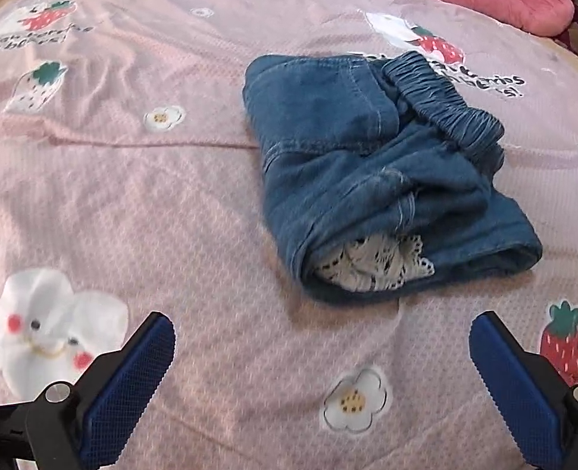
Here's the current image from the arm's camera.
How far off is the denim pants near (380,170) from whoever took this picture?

15.9 cm

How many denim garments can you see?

Just one.

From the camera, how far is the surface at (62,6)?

40.9 cm

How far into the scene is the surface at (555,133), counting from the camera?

33.7 cm

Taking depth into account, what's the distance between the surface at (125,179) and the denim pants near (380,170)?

15.8 cm

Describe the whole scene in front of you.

A blue denim garment with a gathered waistband lies loosely folded on pink fabric, with some white lace visible inside it. The fabric is printed with white flowers, strawberries and bits of dark lettering. My two dark gripper fingers with blue inner surfaces reach in from the lower left and lower right, and part of a pink object shows at the top right.

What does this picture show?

A crumpled blue denim garment with white lace showing at its opening lies on a pink sheet printed with flowers and strawberries, between two gripper fingers.

